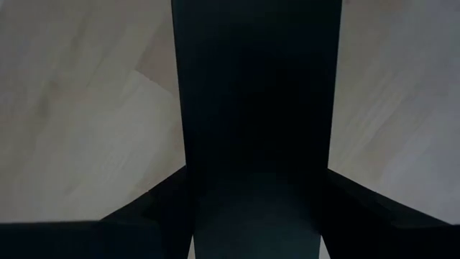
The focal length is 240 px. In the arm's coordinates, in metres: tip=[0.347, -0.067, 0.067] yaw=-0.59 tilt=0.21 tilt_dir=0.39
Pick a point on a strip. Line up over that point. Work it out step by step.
Strip: at (255, 108)
Where the gripper would land: (254, 170)
Offset right in the image ~ -0.007 m
Offset up in the image ~ 0.032 m
Image right, in the arm's axes = (cos(yaw), sin(yaw)) = (cos(-0.59), sin(-0.59)) = (0.831, -0.556)
Image up, in the arm's axes = (-sin(yaw), cos(yaw)) = (0.556, 0.831)
Move = offset right * image right + offset up * image up = -0.007 * (0.831, -0.556) + 0.032 * (0.556, 0.831) = (0.012, 0.030) m
Goal = tip + move = (0.347, -0.067) + (0.012, 0.030) = (0.359, -0.037) m
Distance to move = sqrt(0.012**2 + 0.030**2) = 0.032 m
Lined up before moving (within 0.02 m)? 0.032 >= 0.02, so no
